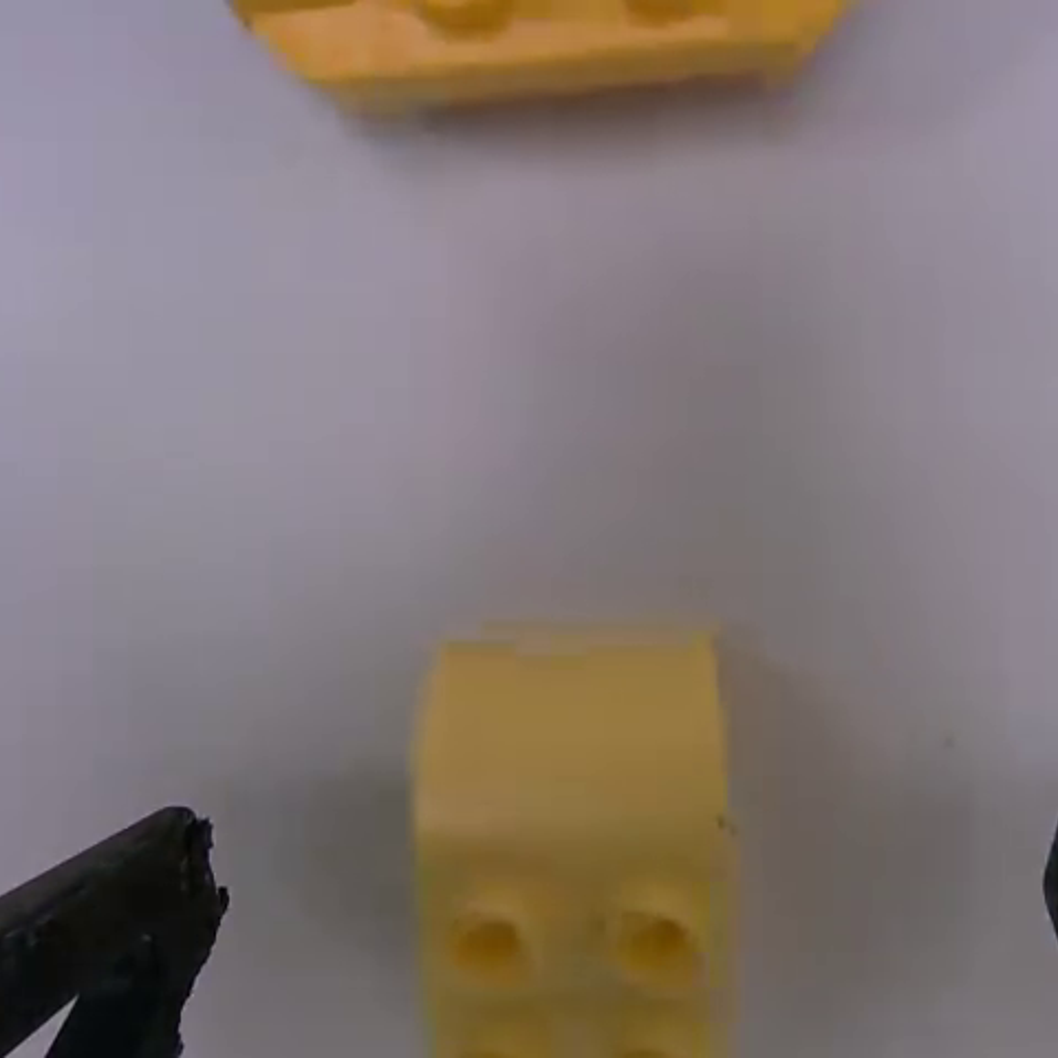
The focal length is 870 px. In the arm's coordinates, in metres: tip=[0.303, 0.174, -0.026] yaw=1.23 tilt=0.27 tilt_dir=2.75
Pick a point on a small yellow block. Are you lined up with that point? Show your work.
Small yellow block: pixel (574, 761)
Where the gripper would land: (630, 856)
Gap right in the image ≈ -0.005 m
Gap up in the image ≈ 0.015 m
Image right, in the arm's axes = (cos(yaw), sin(yaw)) = (cos(1.23), sin(1.23)) = (0.334, 0.942)
Image up, in the arm's axes = (-sin(yaw), cos(yaw)) = (-0.942, 0.334)
Move = gap right · image right + gap up · image up = -0.005 · (0.334, 0.942) + 0.015 · (-0.942, 0.334) = (-0.016, 0.000) m
New position = tip + move = (0.303, 0.174) + (-0.016, 0.000) = (0.287, 0.174) m
Distance to move = √((-0.016)² + 0.000²) = 0.016 m
Lined up (within 0.02 m)? 0.016 < 0.02, so yes
